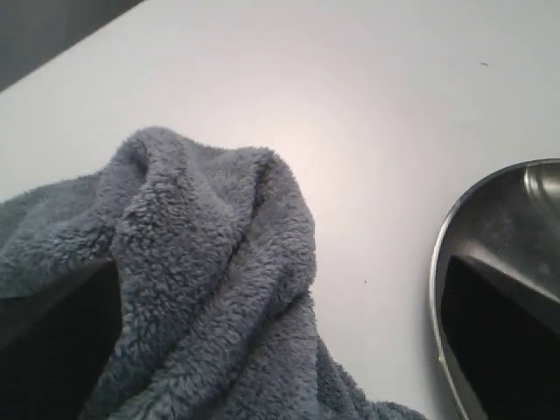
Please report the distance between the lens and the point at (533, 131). 37.8 centimetres
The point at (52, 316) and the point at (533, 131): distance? 40.3 centimetres
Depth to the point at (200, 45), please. 41.6 centimetres
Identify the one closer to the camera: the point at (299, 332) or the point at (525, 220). The point at (299, 332)
